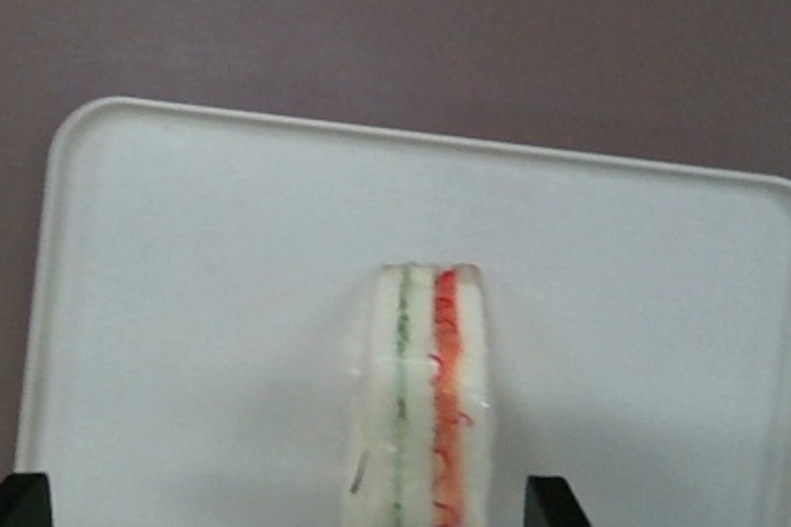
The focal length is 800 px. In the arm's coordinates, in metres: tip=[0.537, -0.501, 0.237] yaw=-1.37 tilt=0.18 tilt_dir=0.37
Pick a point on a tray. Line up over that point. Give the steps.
Tray: pixel (186, 344)
Where the gripper would land: (342, 341)
Offset right in the image ≈ -0.078 m
Offset up in the image ≈ -0.002 m
Image right, in the arm's axes = (cos(yaw), sin(yaw)) = (cos(-1.37), sin(-1.37)) = (0.199, -0.980)
Image up, in the arm's axes = (-sin(yaw), cos(yaw)) = (0.980, 0.199)
Move = offset right · image right + offset up · image up = -0.078 · (0.199, -0.980) + (-0.002) · (0.980, 0.199) = (-0.017, 0.076) m
New position = tip + move = (0.537, -0.501) + (-0.017, 0.076) = (0.520, -0.425) m
Length of the move = √((-0.017)² + 0.076²) = 0.078 m
Lined up to begin with (within 0.02 m)? 0.078 ≥ 0.02, so no
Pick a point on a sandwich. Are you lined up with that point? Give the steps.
Sandwich: pixel (422, 426)
Where the gripper would land: (342, 341)
Offset right in the image ≈ 0.034 m
Offset up in the image ≈ -0.027 m
Image right, in the arm's axes = (cos(yaw), sin(yaw)) = (cos(-1.37), sin(-1.37)) = (0.199, -0.980)
Image up, in the arm's axes = (-sin(yaw), cos(yaw)) = (0.980, 0.199)
Move = offset right · image right + offset up · image up = 0.034 · (0.199, -0.980) + (-0.027) · (0.980, 0.199) = (-0.020, -0.039) m
New position = tip + move = (0.537, -0.501) + (-0.020, -0.039) = (0.517, -0.540) m
Length of the move = √((-0.020)² + (-0.039)²) = 0.044 m
Lined up (within 0.02 m)? 0.044 ≥ 0.02, so no
